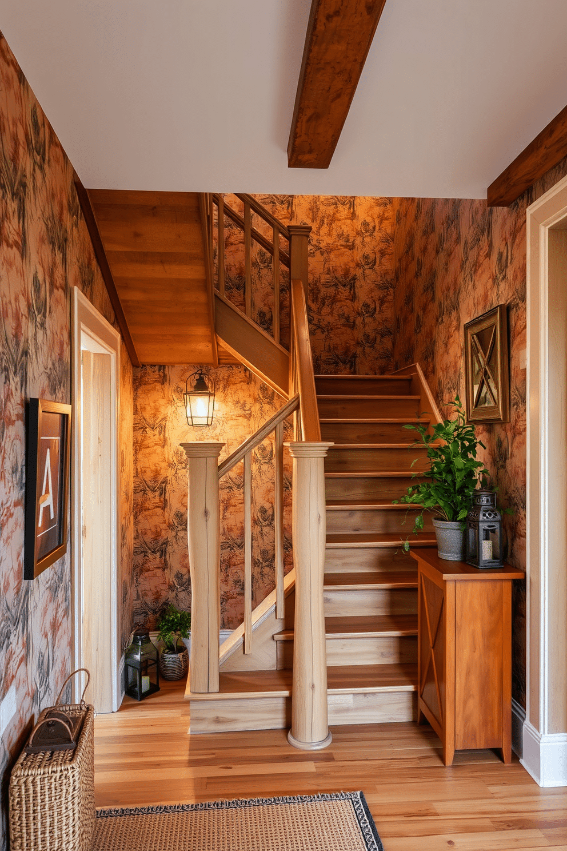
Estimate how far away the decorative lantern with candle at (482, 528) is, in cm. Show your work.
Edges: (484, 490), (484, 568)
Real size ≈ 33.1 cm
Apparent size = 568 - 490 = 78 px
Focal length ≈ 590 px
Depth = focal length · real size / apparent size = 590 · 33.1 / 78 = 250.4 cm
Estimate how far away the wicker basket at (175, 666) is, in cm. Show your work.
Edges: (184, 647), (165, 679)
Real size ≈ 23.4 cm
Apparent size = √((184 - 165)² + (679 - 647)²) = 37 px
Depth = focal length · real size / apparent size = 590 · 23.4 / 37 = 373.1 cm
